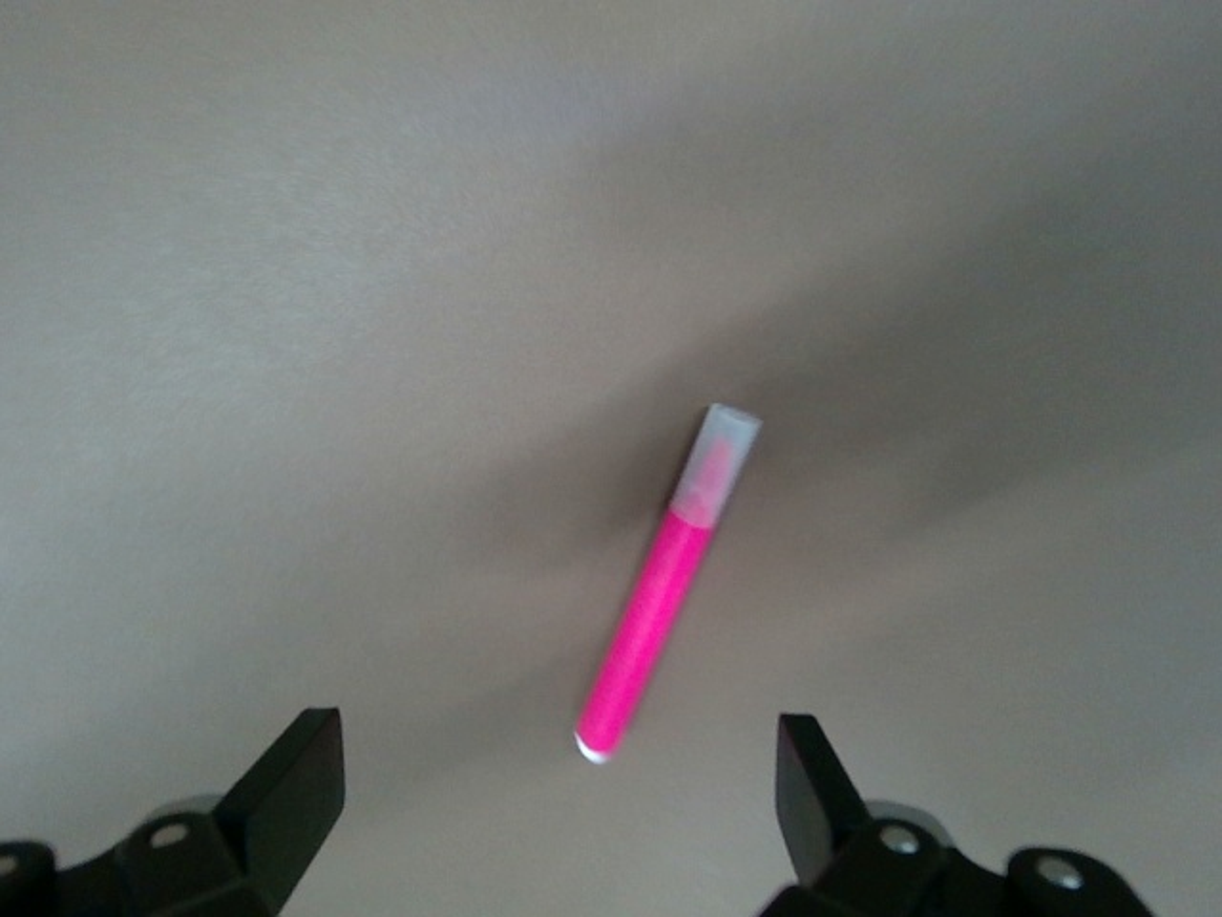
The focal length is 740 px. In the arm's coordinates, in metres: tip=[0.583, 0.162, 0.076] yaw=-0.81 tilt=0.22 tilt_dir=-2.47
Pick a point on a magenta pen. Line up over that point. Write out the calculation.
Magenta pen: pixel (663, 591)
Where the gripper would land: (584, 560)
Gap right in the image ≈ 0.026 m
Gap up in the image ≈ -0.006 m
Image right, in the arm's axes = (cos(yaw), sin(yaw)) = (cos(-0.81), sin(-0.81)) = (0.689, -0.724)
Image up, in the arm's axes = (-sin(yaw), cos(yaw)) = (0.724, 0.689)
Move = gap right * image right + gap up * image up = 0.026 * (0.689, -0.724) + (-0.006) * (0.724, 0.689) = (0.014, -0.023) m
New position = tip + move = (0.583, 0.162) + (0.014, -0.023) = (0.597, 0.139) m
Length of the move = sqrt(0.014^2 + (-0.023)^2) = 0.027 m
Already lined up (within 0.02 m)? 0.027 >= 0.02, so no
